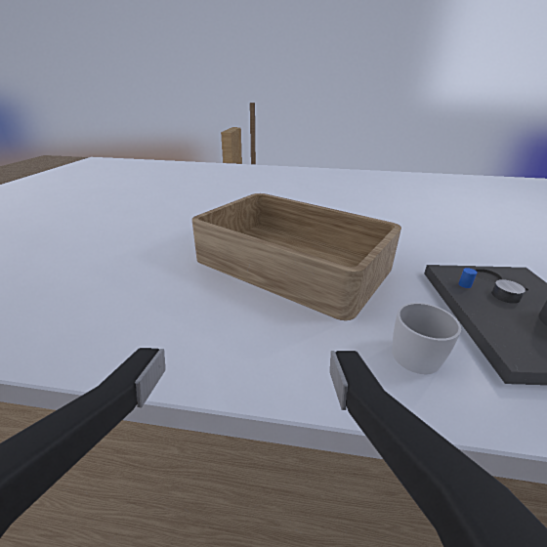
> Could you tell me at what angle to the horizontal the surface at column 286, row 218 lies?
90°
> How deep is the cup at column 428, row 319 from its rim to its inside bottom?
4.1 cm
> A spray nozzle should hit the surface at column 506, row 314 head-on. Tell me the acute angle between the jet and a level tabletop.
90°
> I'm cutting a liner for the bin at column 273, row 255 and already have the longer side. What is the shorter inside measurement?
14.0 cm
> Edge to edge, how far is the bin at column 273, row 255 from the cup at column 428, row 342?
4.6 cm
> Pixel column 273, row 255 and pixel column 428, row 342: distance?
17.8 cm
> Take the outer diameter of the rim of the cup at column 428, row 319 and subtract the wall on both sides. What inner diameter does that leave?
4.7 cm
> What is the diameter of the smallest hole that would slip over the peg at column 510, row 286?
2.8 cm
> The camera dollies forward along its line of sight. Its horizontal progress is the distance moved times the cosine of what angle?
31°
